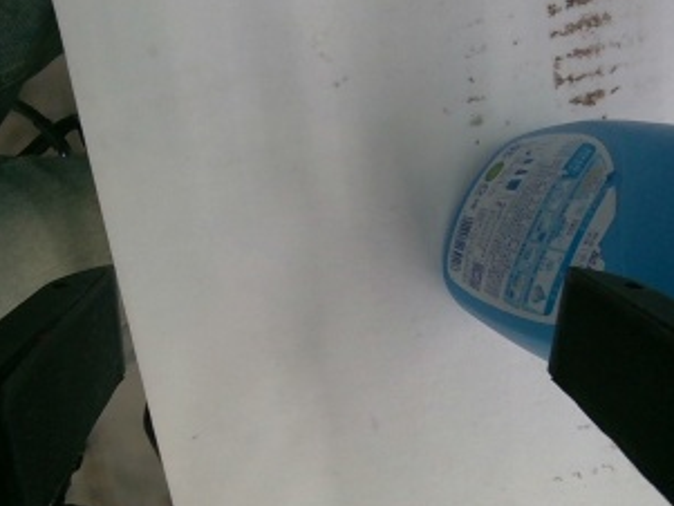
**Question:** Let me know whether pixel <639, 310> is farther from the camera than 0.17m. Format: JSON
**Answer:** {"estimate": false}

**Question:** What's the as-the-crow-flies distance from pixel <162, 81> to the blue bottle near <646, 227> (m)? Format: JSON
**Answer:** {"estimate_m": 0.195}

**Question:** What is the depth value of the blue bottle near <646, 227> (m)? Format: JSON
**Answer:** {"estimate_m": 0.138}

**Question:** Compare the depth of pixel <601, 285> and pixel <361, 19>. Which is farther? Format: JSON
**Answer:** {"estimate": "pixel <361, 19>"}

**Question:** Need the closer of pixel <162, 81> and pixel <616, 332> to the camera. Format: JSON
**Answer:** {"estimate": "pixel <616, 332>"}

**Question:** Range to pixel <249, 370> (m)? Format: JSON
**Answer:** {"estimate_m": 0.245}

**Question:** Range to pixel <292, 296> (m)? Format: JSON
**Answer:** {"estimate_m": 0.242}

